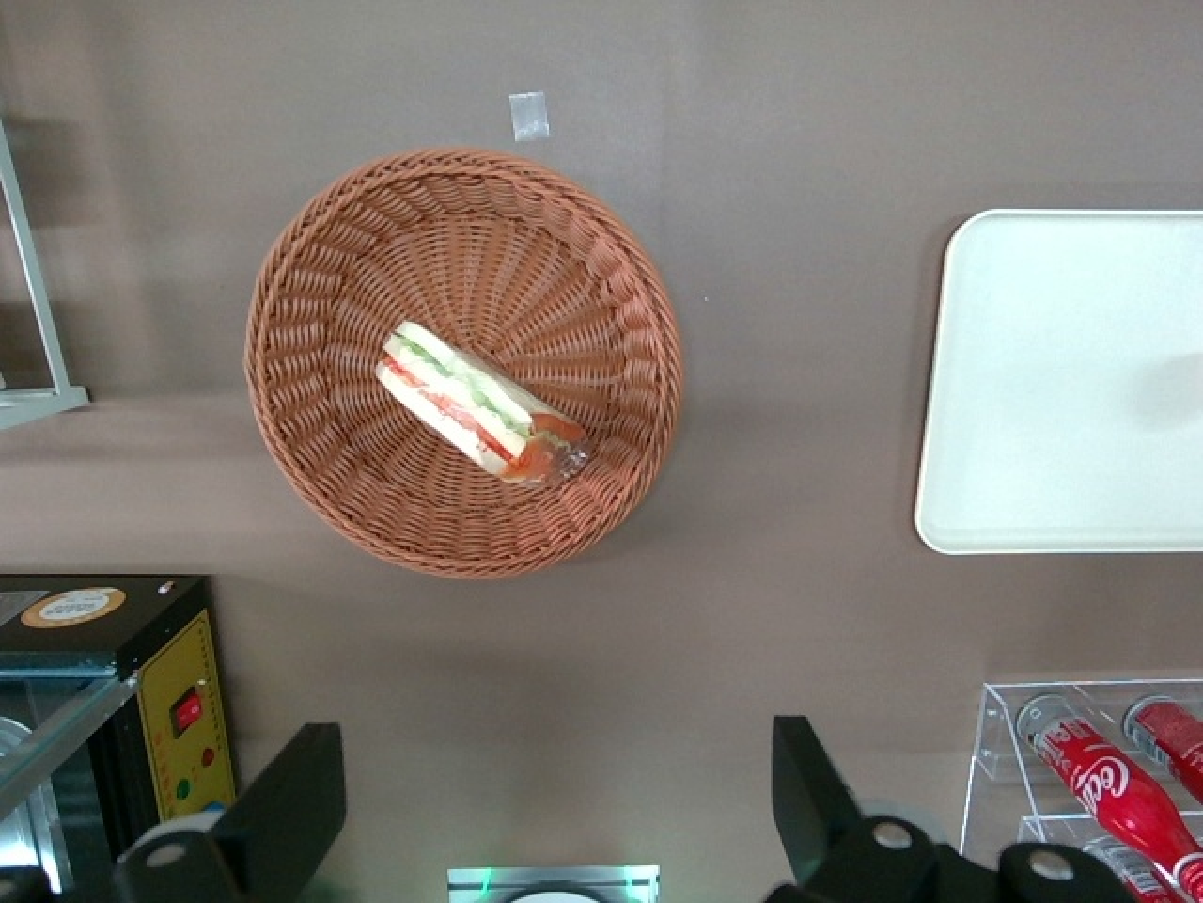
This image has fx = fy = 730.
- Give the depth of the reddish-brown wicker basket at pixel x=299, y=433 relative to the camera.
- 518 millimetres, roughly.
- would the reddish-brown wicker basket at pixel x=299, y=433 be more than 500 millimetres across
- no
